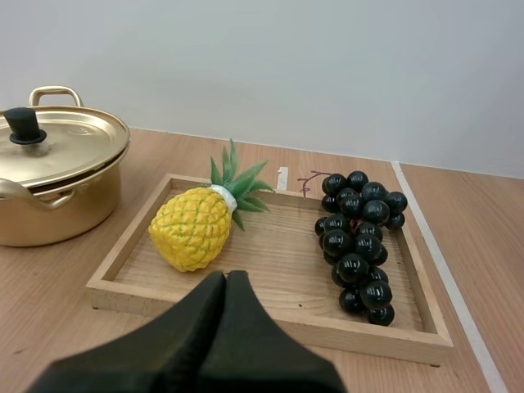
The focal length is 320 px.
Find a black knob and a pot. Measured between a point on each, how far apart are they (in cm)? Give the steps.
Black knob: pixel (22, 122), depth ≈ 26.9 cm
Pot: pixel (62, 151), depth ≈ 27.8 cm
Gap in the image plane ≈ 3.8 cm
Depth gap = 27.8 − 26.9 = 0.9 cm
Straight-line distance = √(gap in the image plane² + depth gap²) = √(3.8² + 0.9²) = 3.9 cm
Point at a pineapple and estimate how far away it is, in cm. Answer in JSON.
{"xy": [190, 228], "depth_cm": 23.2}
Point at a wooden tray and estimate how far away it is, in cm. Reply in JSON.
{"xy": [279, 251], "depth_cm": 29.4}
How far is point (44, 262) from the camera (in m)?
0.271
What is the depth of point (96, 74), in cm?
45.1
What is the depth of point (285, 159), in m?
0.456
